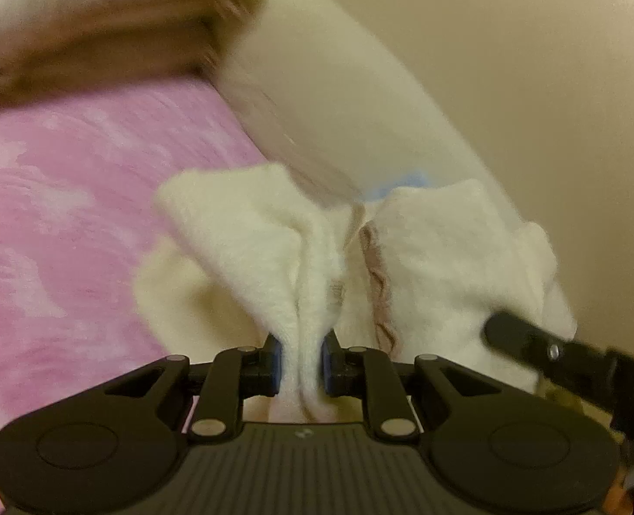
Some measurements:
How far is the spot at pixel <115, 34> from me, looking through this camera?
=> About 37.8 centimetres
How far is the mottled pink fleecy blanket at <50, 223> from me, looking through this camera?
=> About 30.2 centimetres
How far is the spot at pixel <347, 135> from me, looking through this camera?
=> About 51.2 centimetres
